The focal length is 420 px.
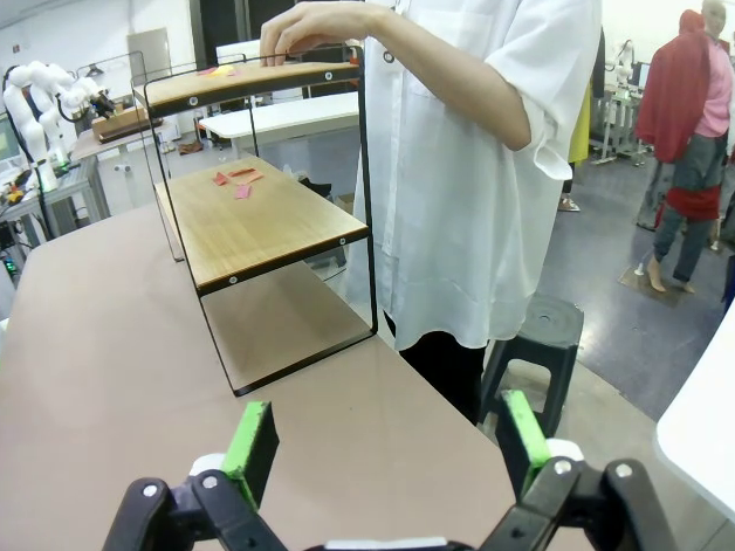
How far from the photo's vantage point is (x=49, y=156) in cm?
185.4

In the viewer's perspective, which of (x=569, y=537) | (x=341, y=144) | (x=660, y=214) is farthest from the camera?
(x=341, y=144)

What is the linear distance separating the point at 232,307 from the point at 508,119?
0.48 metres

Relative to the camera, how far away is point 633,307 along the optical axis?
1.80 m

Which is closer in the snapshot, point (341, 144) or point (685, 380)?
point (685, 380)

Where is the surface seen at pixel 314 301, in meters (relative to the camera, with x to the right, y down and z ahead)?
(-0.082, 0.039, 0.643)

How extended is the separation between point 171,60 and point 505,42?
7.07 metres

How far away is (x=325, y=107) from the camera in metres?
2.13

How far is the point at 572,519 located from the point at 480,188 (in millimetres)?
498

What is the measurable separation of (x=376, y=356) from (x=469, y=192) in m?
0.25

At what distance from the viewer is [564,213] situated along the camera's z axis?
8.901 ft

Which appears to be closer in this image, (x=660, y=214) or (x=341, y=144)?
(x=660, y=214)

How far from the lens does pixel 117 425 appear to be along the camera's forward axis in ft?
1.44

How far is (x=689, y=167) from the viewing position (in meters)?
1.58

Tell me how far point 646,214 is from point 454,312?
260.2cm

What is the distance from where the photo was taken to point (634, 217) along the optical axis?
2644 millimetres

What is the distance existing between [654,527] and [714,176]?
230.9 centimetres

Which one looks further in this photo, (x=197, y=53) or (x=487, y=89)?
(x=197, y=53)

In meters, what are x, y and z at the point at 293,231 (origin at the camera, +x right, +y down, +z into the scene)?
(-0.087, -0.052, 0.486)

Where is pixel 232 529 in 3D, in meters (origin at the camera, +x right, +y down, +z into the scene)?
(-0.030, 0.057, 0.079)

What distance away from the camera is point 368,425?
442 mm

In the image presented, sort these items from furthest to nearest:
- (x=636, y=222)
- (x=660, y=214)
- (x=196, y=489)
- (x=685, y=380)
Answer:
(x=636, y=222) → (x=660, y=214) → (x=685, y=380) → (x=196, y=489)

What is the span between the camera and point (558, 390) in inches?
46.73
